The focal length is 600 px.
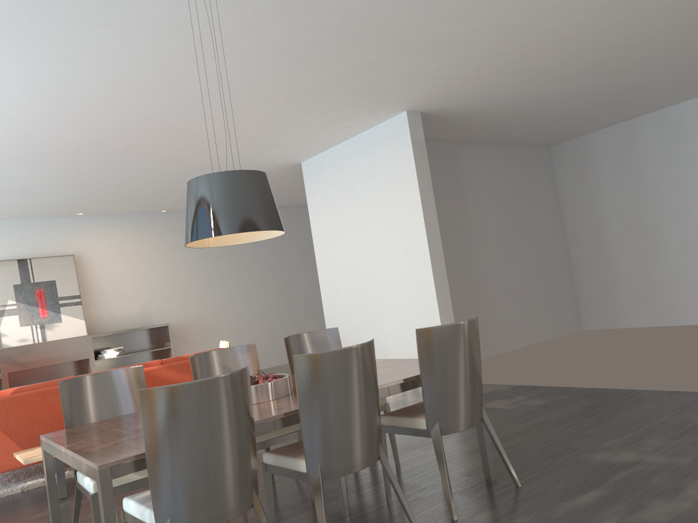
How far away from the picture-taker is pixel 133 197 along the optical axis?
9.22 m

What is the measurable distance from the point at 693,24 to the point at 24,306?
9.30 meters

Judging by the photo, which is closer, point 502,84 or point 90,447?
point 90,447

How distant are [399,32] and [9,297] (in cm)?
742

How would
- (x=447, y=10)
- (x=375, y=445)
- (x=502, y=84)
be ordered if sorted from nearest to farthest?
(x=375, y=445) < (x=447, y=10) < (x=502, y=84)

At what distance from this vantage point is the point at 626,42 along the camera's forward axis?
225 inches

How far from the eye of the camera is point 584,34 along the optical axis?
17.5ft

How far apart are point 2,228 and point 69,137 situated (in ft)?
14.2

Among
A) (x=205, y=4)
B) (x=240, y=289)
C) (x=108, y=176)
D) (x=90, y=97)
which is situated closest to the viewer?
(x=205, y=4)

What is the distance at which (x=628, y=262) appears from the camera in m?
9.35

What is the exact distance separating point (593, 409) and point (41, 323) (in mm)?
7971

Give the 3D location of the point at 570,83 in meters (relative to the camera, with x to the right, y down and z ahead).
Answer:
(2.48, -1.94, 6.77)

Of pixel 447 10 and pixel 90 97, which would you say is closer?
pixel 447 10

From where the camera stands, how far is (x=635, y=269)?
9.27m

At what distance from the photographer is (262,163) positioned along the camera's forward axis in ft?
27.2

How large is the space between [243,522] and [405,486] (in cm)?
98

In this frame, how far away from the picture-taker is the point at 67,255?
32.0ft

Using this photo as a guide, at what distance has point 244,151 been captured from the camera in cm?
754

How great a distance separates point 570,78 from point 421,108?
1639 mm

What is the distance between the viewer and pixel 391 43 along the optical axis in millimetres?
4894

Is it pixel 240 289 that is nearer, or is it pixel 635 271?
pixel 635 271

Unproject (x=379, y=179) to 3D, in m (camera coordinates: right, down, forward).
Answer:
(0.37, -0.93, 7.32)

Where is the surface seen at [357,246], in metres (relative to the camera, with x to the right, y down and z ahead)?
(0.11, -0.13, 7.77)
